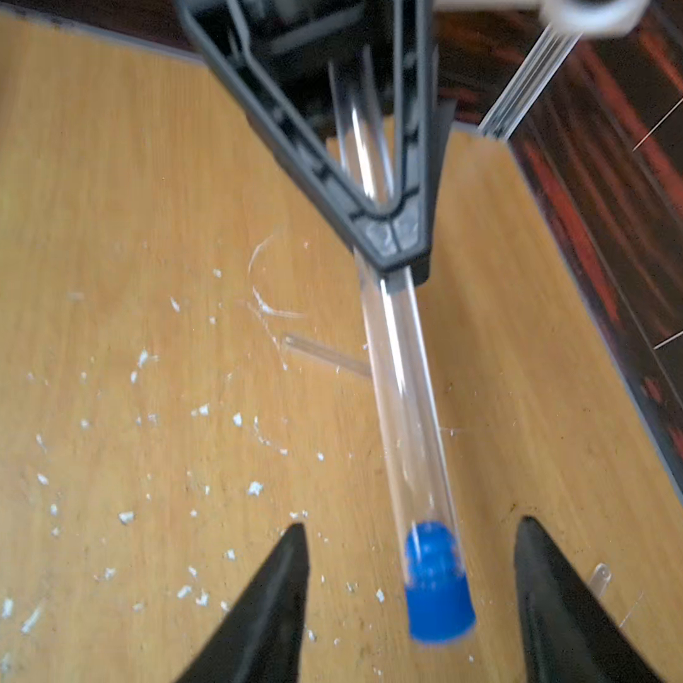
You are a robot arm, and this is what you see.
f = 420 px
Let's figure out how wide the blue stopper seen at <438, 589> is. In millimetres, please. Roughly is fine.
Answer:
14
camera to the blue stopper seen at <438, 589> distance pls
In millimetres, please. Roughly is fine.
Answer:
100
